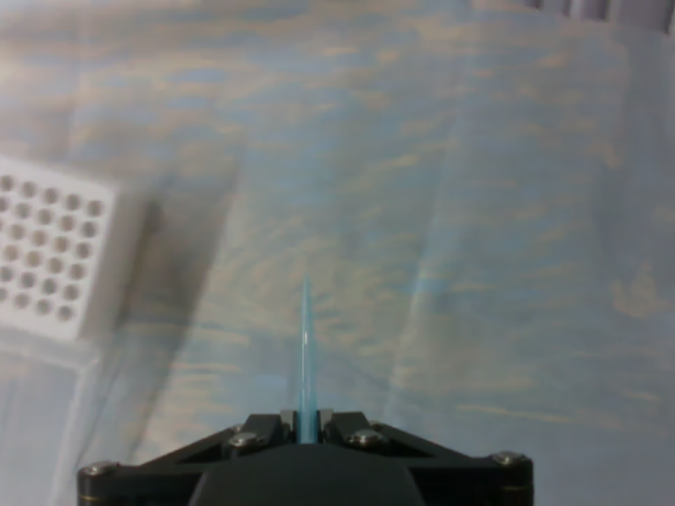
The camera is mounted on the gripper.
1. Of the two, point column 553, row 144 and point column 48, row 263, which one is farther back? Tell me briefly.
Point column 553, row 144 is the farther one.
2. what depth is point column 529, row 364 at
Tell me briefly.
Somewhere near 36.7 cm.
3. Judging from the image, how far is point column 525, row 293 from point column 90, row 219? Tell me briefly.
Straight line: 23.6 cm.
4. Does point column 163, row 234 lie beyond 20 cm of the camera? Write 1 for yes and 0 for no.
1
